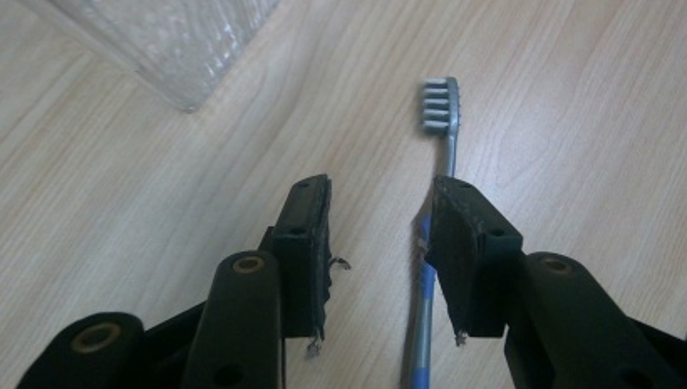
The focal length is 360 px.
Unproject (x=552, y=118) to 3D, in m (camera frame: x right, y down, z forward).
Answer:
(0.106, -0.039, 0.183)

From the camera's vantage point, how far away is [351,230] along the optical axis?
0.17 meters

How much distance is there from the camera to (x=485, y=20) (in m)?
0.19

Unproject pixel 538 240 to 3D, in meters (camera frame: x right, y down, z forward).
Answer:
(0.095, 0.022, 0.176)

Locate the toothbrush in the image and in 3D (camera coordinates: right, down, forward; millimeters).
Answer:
[441, 119], at (46, -35, 170)

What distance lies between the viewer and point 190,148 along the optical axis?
0.562ft

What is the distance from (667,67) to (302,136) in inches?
7.68

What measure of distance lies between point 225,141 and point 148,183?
4.0cm

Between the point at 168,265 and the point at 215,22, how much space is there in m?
0.11

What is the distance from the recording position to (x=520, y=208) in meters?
0.18

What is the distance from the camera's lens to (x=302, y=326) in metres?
0.08

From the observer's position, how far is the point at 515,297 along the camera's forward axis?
0.07 metres

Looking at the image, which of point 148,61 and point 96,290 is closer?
point 148,61

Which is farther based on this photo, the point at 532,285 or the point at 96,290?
the point at 96,290

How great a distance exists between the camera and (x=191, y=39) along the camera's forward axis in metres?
0.14

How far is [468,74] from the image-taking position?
0.18m

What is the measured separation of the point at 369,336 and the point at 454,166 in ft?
0.29
